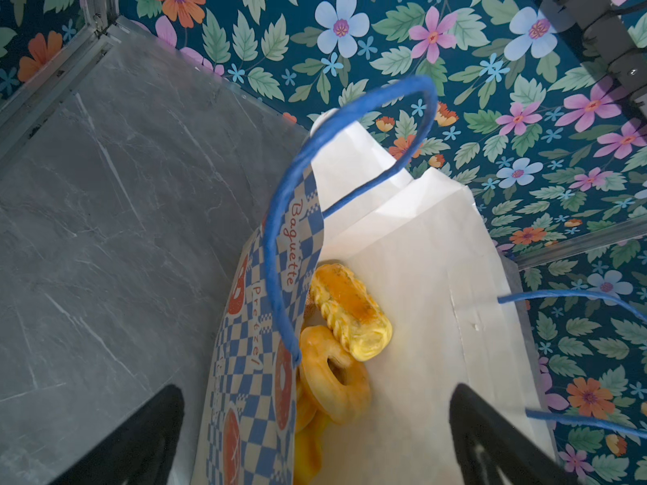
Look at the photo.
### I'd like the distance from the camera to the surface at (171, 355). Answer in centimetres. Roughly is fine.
31 cm

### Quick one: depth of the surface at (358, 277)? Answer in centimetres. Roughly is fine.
36 cm

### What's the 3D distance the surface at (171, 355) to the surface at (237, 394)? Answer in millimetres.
195 mm

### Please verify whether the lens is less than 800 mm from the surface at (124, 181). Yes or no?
yes

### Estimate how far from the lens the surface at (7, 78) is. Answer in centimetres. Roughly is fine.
34 cm

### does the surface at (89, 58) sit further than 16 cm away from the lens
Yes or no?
yes

